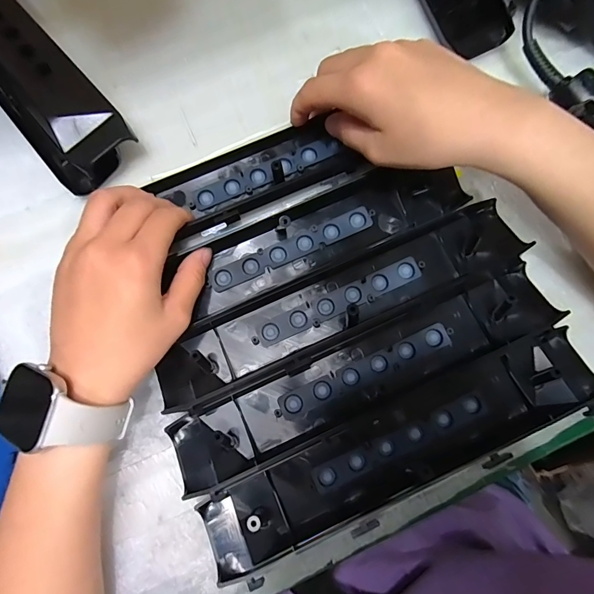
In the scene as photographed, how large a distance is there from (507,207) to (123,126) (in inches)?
11.58

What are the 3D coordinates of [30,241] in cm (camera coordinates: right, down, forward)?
(-20.5, -4.2, 29.2)

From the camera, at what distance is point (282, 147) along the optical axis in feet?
0.98

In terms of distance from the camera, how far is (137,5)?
33.9cm

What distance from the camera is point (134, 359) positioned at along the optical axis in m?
0.22

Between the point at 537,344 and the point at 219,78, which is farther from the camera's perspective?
the point at 219,78

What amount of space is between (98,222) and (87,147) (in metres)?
0.08

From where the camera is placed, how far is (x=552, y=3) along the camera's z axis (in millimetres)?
309

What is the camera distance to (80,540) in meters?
0.22

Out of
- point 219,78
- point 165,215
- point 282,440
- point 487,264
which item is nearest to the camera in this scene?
point 165,215

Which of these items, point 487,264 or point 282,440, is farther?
point 487,264

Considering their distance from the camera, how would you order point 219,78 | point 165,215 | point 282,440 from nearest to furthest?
point 165,215
point 282,440
point 219,78

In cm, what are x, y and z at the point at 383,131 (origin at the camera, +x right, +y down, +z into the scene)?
(5.1, -9.8, 22.9)

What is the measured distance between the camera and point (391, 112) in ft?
0.72

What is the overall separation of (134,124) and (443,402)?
319mm

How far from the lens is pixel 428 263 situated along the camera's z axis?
292 millimetres

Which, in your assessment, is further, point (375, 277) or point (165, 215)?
point (375, 277)

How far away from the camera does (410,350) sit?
0.908 ft

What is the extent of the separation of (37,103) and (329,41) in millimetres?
235

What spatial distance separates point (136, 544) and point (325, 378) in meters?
0.16

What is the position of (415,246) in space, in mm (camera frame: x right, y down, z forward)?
(90, -39, 296)

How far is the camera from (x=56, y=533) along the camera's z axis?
0.21 m

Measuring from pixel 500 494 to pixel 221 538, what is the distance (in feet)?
1.02
